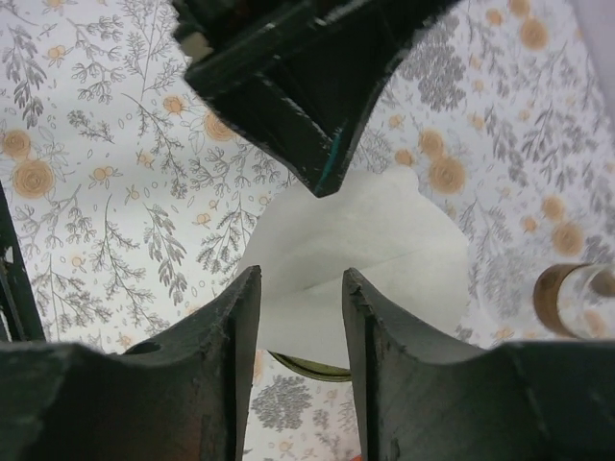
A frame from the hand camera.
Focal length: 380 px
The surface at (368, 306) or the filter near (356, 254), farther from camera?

Farther: the filter near (356, 254)

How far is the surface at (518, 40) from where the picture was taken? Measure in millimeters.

The depth is 467 mm.

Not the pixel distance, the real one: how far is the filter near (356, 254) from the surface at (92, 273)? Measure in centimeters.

approx 31.7 cm

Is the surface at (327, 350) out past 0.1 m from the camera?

Yes.

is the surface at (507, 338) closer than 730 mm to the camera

Yes.

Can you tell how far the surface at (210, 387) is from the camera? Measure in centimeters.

Its depth is about 7.4 cm.

